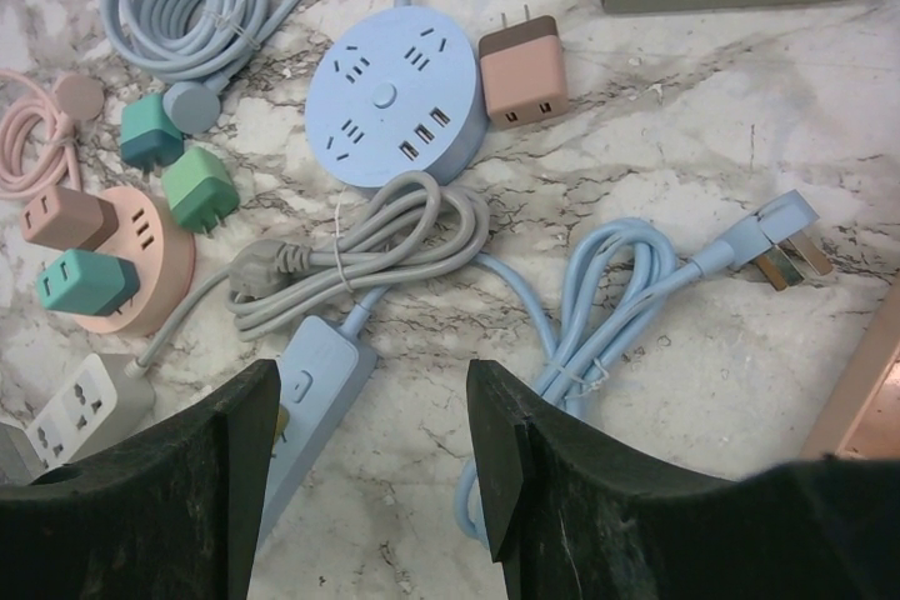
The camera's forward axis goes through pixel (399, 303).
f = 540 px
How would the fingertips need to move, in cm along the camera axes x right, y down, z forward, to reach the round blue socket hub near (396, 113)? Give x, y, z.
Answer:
(0.6, -12.5, 15.3)
